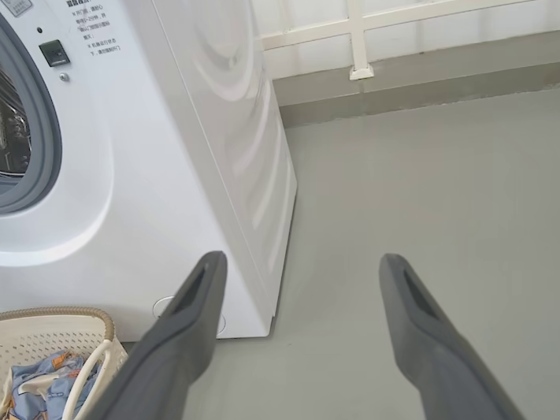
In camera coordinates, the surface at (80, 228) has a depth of 19.8 in.
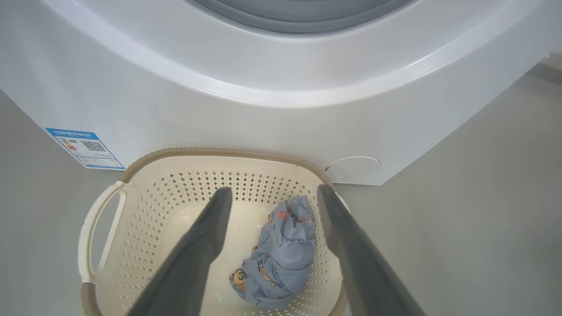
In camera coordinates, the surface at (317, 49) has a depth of 8.6 in.
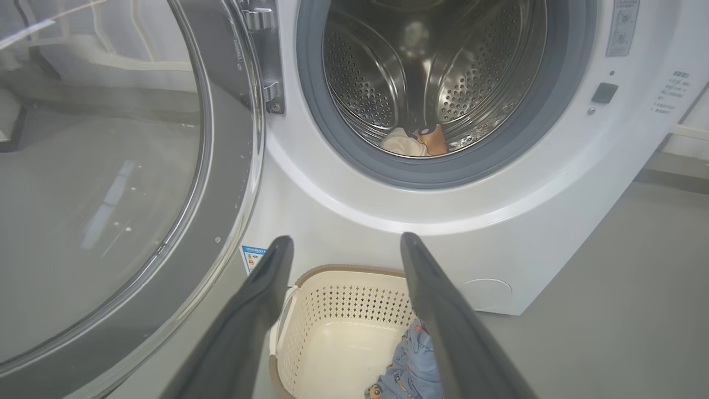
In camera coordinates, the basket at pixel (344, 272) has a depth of 19.4 in.
